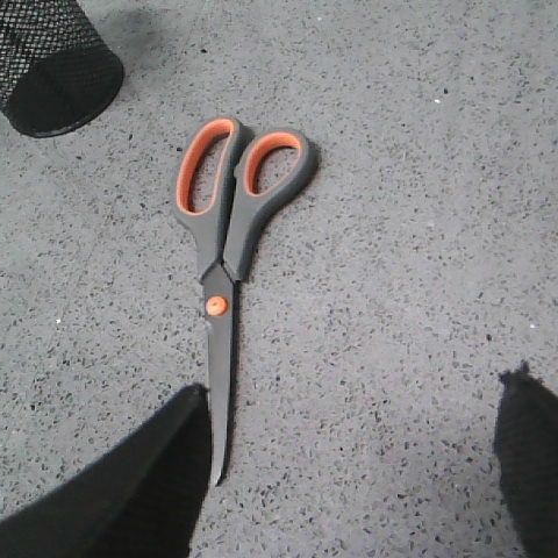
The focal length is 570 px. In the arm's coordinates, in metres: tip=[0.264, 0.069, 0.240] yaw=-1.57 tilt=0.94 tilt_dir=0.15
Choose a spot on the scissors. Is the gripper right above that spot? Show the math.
Scissors: pixel (226, 229)
Spot straight below the gripper: (430, 517)
Error right in the image ~ -0.090 m
Error up in the image ~ 0.142 m
Image right, in the arm's axes = (cos(yaw), sin(yaw)) = (cos(-1.57), sin(-1.57)) = (0.001, -1.000)
Image up, in the arm's axes = (-sin(yaw), cos(yaw)) = (1.000, 0.001)
Move = error right * image right + error up * image up = -0.090 * (0.001, -1.000) + 0.142 * (1.000, 0.001) = (0.142, 0.090) m
Goal = tip + move = (0.264, 0.069) + (0.142, 0.090) = (0.406, 0.159) m
Distance to move = sqrt(0.142**2 + 0.090**2) = 0.168 m
Lined up (within 0.02 m)? 0.168 >= 0.02, so no
